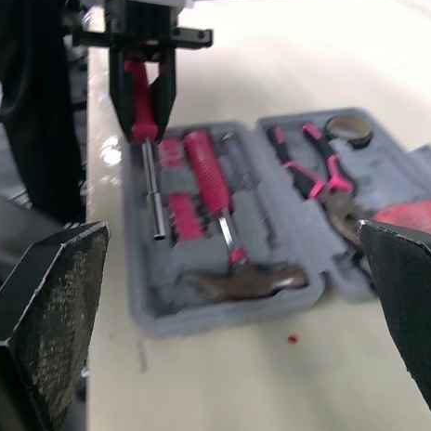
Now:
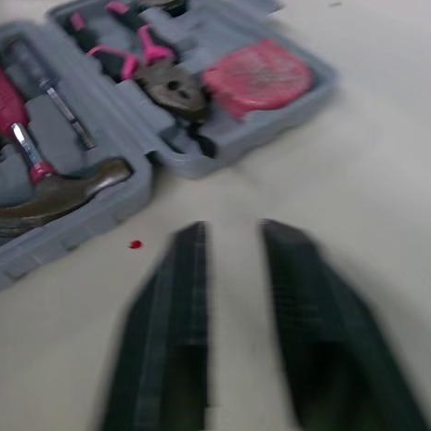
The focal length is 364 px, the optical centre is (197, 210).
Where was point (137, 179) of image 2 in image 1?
[311, 291]
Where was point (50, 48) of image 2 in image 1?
[256, 153]
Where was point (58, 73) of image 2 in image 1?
[259, 176]
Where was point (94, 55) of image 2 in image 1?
[289, 168]
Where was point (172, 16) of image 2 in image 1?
[354, 148]
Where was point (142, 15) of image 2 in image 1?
[332, 143]
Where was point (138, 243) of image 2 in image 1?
[295, 339]
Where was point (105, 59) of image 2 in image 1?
[297, 175]
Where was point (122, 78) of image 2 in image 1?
[309, 197]
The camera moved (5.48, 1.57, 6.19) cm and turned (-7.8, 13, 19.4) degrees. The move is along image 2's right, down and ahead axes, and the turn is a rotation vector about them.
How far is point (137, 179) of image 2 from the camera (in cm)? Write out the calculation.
Same point in image 1: (311, 291)
Lens distortion: small
Without the rotation = (311, 291) rotated by (7.8, -13, -19.4) degrees = (236, 212)
Disparity in x = 236 − 137 = 99 px
Pixels from centre = 236 − 197 = 39 px
Depth = (focal length × move right − pixels from centre × move ahead) ÷ disparity = (364 × 5.48 − 39 × 6.19) ÷ 99 = (1994.72 − 241.41) ÷ 99 = 1753.31 ÷ 99 = 17.7 cm
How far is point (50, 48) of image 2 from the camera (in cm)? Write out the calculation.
Same point in image 1: (256, 153)
Lens distortion: small
Without the rotation = (256, 153) rotated by (7.8, -13, -19.4) degrees = (143, 99)
Disparity in x = 143 − 50 = 93 px
Pixels from centre = 143 − 197 = -54 px
Depth = (focal length × move right − pixels from centre × move ahead) ÷ disparity = (364 × 5.48 − (-54) × 6.19) ÷ 93 = (1994.72 − (-334.26)) ÷ 93 = 2328.98 ÷ 93 = 25.0 cm
